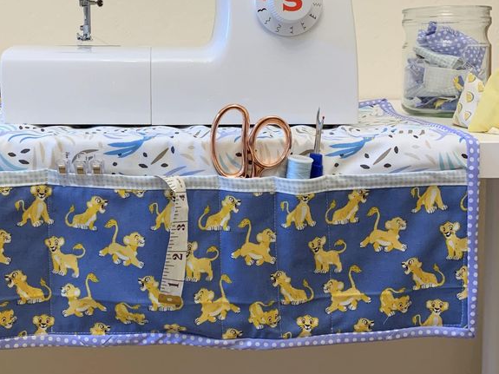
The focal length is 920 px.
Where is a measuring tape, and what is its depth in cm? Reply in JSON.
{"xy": [175, 246], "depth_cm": 79.3}
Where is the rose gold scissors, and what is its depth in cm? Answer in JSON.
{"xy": [249, 143], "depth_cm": 80.8}
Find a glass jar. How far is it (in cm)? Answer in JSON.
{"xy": [443, 55], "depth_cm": 99.7}
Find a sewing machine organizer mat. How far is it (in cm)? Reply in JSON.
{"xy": [228, 273], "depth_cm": 80.2}
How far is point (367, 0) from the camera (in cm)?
121.8
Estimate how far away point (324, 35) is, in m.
0.876
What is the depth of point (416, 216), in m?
0.806
